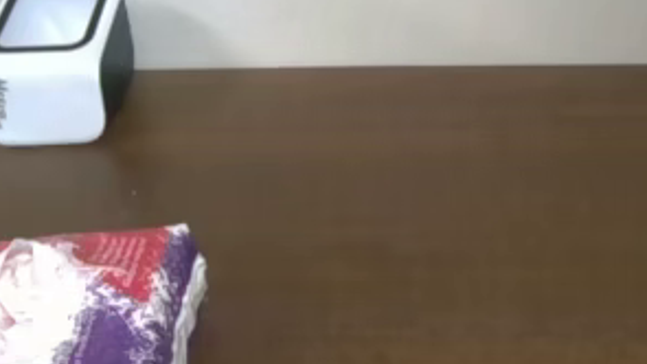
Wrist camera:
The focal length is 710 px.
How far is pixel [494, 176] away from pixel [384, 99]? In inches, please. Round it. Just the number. 6
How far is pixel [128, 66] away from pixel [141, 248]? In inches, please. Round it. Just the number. 13
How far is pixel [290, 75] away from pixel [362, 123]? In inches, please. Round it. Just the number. 4
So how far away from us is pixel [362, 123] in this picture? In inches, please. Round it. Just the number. 21
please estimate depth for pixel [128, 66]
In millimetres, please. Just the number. 620
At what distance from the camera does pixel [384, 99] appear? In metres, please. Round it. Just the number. 0.57
